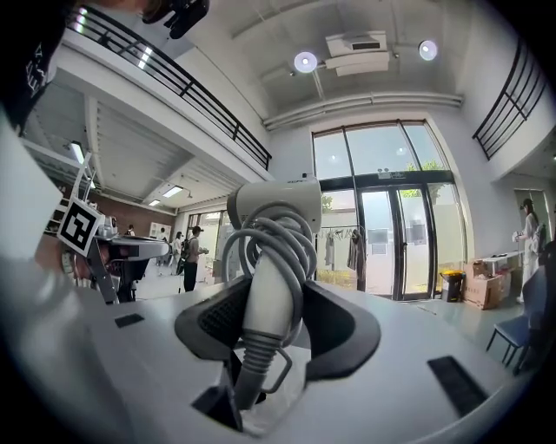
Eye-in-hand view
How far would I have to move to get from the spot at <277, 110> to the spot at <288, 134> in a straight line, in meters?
1.300 m
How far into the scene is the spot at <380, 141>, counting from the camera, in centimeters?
241.0 cm
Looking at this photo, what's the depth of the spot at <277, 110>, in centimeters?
365.5 cm
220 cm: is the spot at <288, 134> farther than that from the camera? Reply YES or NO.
YES
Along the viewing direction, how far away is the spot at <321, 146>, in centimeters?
309.8 cm
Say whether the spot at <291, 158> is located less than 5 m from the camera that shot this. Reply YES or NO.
YES
